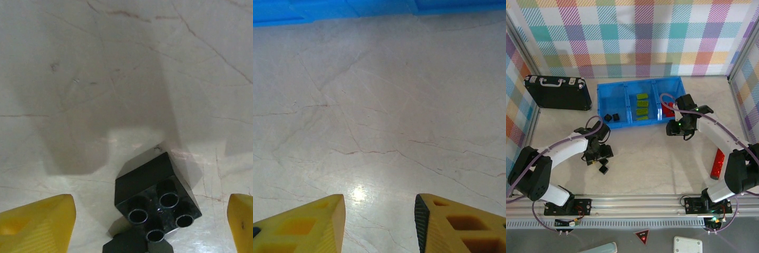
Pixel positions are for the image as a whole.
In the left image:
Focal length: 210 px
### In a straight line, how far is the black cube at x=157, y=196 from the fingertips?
About 0.2 inches.

